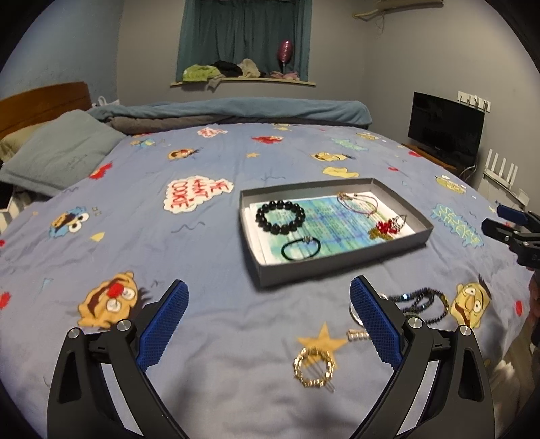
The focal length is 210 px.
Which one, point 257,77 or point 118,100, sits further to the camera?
point 257,77

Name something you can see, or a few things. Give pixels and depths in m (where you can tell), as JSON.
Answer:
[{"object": "grey shallow box", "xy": [340, 264], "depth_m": 0.242}, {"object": "thin pink bracelet", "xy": [358, 202]}, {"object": "black hair tie", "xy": [300, 249]}, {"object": "blue cartoon-print sheet", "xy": [168, 270], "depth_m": 0.247}, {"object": "gold ring-shaped hair clip", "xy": [314, 368]}, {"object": "black bead bracelet", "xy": [280, 217]}]

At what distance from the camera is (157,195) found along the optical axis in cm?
40.5

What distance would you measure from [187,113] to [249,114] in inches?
14.01

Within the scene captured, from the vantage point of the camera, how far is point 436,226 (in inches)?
12.98

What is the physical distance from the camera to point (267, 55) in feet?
7.085

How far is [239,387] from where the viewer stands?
0.138 meters

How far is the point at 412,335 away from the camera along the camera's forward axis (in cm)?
5.6

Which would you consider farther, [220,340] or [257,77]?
[257,77]

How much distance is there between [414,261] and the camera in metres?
0.253

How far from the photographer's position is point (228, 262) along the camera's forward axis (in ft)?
0.878

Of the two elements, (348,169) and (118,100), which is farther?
(118,100)

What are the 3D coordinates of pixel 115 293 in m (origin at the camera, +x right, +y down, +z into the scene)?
(-0.198, 0.090, 0.200)

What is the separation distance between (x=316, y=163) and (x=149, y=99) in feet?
7.152

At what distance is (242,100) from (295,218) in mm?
1047

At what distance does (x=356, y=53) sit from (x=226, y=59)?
1668 mm

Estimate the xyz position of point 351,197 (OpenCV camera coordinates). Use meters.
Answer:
(0.167, -0.053, 0.405)

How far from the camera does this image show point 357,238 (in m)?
0.306
